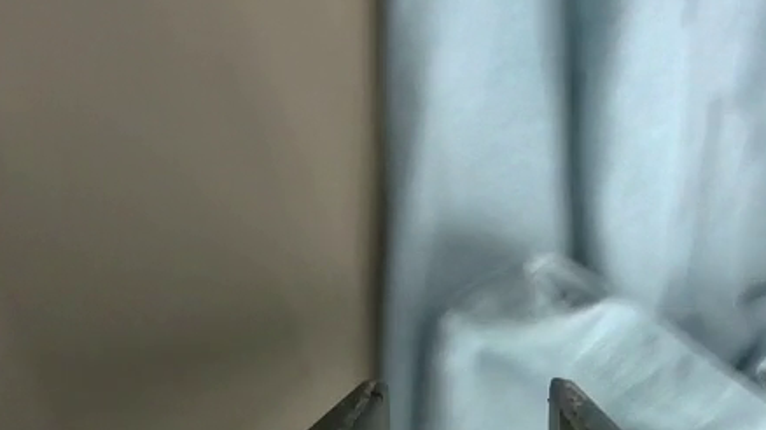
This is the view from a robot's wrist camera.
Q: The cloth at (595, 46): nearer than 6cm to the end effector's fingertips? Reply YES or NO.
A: NO
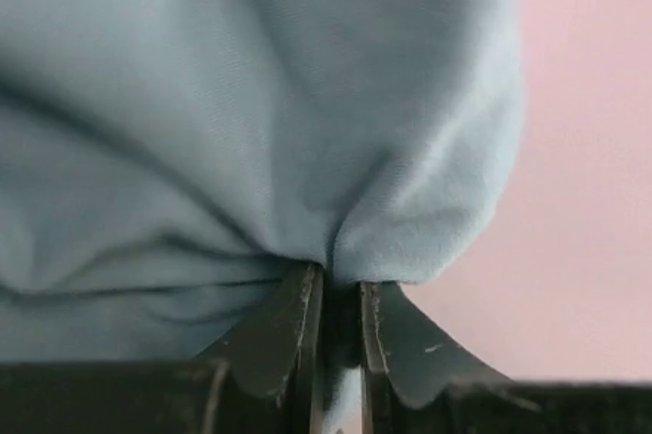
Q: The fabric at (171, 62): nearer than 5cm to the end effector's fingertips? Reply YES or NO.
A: NO
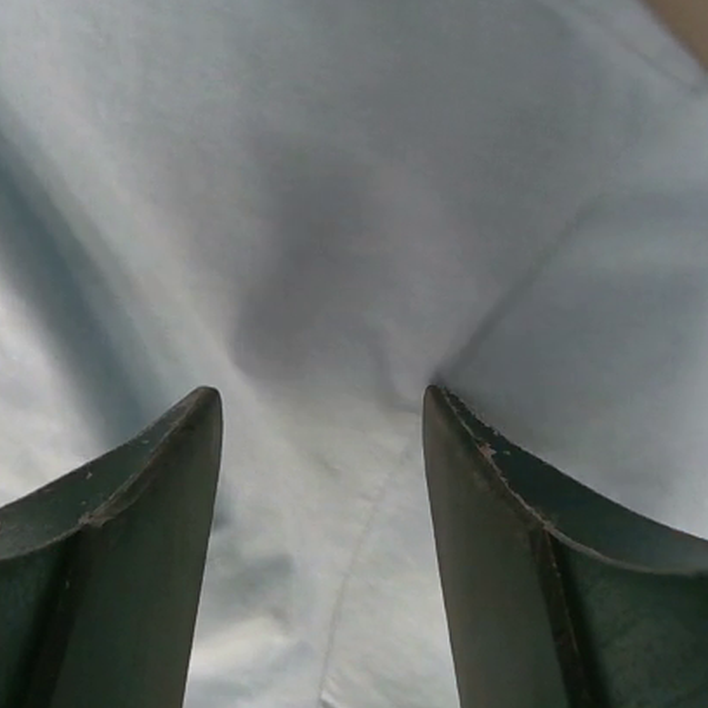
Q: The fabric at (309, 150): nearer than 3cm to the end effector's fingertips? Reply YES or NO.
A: NO
